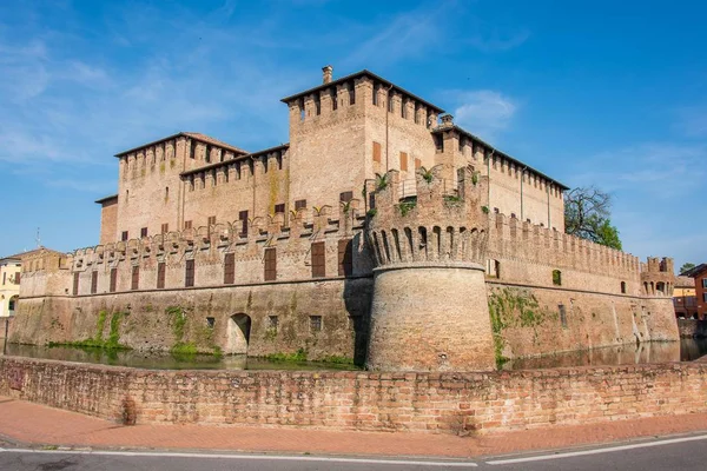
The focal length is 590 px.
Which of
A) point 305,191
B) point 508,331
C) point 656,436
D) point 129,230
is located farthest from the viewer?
point 129,230

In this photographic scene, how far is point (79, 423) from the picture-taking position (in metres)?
12.8

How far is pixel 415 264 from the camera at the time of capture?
69.2 ft

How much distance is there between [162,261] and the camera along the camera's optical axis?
37062 mm

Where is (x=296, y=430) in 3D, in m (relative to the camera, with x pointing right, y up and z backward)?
(-1.12, -3.81, -11.59)

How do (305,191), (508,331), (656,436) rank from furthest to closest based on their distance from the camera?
(305,191) → (508,331) → (656,436)

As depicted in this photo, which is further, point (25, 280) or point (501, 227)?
point (25, 280)

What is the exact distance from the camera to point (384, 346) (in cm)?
2109

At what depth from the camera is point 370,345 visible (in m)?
21.9

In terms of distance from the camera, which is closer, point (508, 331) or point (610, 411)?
point (610, 411)

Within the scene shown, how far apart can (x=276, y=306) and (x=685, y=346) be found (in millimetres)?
33819

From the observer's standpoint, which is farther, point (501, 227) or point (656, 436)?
point (501, 227)

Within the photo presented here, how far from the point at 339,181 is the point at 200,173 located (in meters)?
14.3

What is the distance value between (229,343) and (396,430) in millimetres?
21227

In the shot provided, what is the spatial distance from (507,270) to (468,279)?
30.7 feet

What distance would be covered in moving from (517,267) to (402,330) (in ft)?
40.3

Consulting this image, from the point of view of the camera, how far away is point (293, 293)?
94.7ft

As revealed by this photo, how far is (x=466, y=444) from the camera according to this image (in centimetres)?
1058

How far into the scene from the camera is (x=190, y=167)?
44.6 meters

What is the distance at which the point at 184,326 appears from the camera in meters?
33.6

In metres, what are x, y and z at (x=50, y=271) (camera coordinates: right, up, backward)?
(-23.04, -2.73, -45.03)

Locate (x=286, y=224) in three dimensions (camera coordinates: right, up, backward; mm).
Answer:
(-3995, 672, -35594)

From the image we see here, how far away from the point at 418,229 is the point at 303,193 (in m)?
15.4
